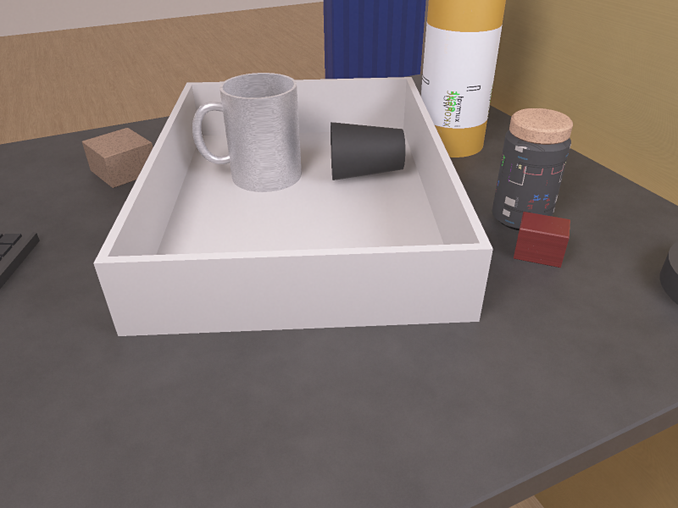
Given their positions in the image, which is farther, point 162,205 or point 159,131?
point 159,131

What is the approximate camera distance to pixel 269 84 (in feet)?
2.127

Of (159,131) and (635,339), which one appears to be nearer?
(635,339)

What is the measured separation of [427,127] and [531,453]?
1.209 feet

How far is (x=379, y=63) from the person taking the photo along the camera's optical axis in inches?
70.18

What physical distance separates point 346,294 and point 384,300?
3.2cm

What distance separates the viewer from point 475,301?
1.486 feet

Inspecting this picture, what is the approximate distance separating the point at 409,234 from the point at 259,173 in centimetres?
18.7

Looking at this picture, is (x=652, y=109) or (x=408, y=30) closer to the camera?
(x=652, y=109)

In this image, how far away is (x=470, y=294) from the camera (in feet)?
1.469

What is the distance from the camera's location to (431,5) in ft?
2.094

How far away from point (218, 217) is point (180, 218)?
4.1cm

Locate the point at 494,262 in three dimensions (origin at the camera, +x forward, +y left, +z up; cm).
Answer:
(53.2, -14.9, -0.9)

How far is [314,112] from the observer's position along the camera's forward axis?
759 millimetres

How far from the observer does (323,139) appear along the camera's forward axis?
2.487 feet

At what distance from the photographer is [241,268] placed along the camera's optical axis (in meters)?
0.421

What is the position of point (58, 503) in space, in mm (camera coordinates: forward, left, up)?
(339, 172, -153)

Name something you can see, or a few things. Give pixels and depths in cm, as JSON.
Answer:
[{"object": "jar", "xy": [531, 165], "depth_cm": 52.7}, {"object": "box", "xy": [117, 156], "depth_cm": 64.4}, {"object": "block", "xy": [542, 239], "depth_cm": 51.3}, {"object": "cup", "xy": [365, 150], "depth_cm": 62.2}]
